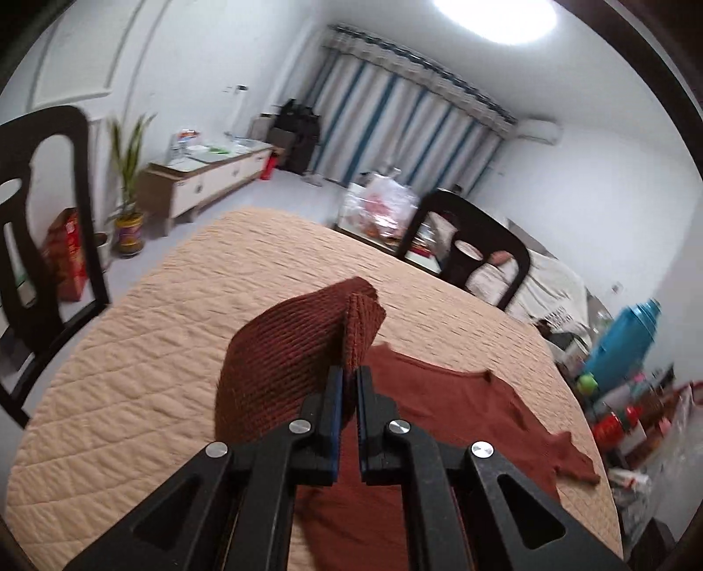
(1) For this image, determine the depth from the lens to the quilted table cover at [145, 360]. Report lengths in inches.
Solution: 6.7
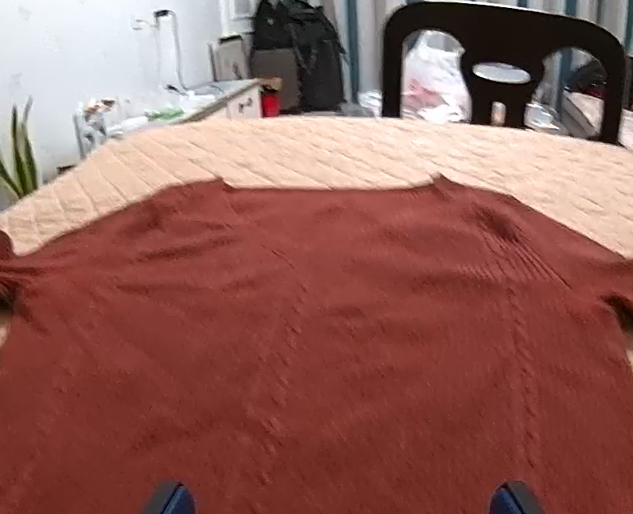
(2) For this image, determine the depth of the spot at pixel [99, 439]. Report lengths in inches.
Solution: 7.0
